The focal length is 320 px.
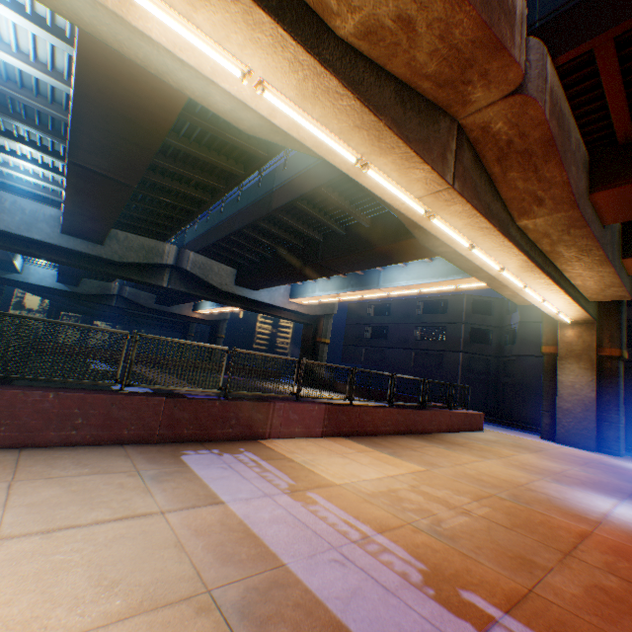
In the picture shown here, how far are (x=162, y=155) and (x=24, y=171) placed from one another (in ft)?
27.3

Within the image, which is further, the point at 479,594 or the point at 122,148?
the point at 122,148

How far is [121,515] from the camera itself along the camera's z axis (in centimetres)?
369

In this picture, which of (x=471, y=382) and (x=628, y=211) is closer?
(x=628, y=211)

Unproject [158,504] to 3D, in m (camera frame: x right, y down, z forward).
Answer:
(-2.03, 2.43, 4.08)

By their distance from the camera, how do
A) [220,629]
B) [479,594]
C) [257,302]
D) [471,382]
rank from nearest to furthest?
1. [220,629]
2. [479,594]
3. [257,302]
4. [471,382]

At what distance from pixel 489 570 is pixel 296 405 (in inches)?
228

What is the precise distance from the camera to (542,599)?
3.28 m

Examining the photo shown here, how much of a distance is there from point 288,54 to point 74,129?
8.20 metres

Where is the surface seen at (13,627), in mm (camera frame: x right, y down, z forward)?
(-2058, 2118, 2148)

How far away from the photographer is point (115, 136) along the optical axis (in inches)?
358

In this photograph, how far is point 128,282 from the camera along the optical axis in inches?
1816

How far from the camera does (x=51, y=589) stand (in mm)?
2512

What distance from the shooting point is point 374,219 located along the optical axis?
1481 cm

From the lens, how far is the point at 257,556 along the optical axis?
330cm

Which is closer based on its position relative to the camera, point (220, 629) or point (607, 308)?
point (220, 629)

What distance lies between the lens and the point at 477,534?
454cm

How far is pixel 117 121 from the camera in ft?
27.7

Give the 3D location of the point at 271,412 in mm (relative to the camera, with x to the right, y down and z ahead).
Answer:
(-1185, 2540, 8336)

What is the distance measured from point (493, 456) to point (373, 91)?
10765 mm

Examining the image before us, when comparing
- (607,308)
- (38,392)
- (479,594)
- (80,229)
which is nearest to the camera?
(479,594)

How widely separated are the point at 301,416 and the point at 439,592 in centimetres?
603

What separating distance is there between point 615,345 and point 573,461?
24.2ft
